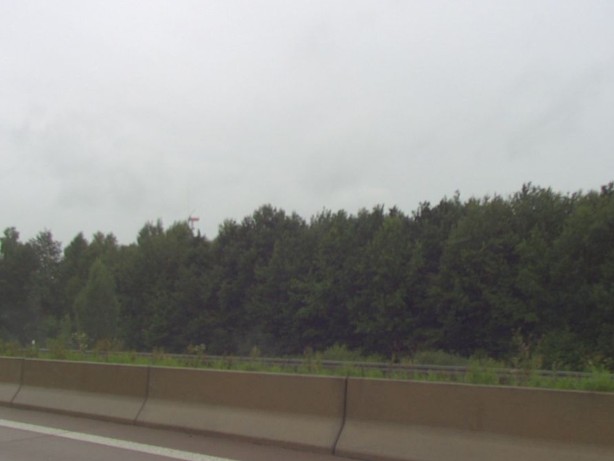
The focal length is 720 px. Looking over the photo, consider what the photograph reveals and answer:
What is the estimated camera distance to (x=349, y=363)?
7.90 metres

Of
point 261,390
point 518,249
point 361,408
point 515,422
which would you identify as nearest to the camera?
point 515,422

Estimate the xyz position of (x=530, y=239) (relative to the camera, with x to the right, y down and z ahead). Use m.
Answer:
(18.64, 0.82, 60.61)

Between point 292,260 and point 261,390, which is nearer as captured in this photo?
point 261,390

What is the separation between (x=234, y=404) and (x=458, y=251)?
53155 millimetres

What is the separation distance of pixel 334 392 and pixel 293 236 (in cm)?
6796

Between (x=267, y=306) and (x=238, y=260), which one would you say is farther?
(x=238, y=260)

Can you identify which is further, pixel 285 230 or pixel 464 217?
pixel 285 230

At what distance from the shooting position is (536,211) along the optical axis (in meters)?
61.8

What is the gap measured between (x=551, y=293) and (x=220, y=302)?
3537 centimetres

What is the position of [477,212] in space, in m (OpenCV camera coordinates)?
(14.33, -1.43, 61.30)

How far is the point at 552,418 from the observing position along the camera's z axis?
243 inches

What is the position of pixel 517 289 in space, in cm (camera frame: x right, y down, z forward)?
(1785, 488, 6125)

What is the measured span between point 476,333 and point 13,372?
4995 centimetres

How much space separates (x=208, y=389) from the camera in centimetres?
910

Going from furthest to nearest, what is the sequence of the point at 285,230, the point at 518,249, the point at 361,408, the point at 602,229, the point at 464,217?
the point at 285,230 → the point at 464,217 → the point at 518,249 → the point at 602,229 → the point at 361,408

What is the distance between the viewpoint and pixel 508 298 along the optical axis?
56.5m

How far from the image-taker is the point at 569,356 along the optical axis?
5187 cm

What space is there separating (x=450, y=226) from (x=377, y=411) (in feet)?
205

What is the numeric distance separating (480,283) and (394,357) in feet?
172

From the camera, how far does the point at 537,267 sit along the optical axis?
56.8 meters

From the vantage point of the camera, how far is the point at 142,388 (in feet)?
33.4

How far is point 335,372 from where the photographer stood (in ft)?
26.5
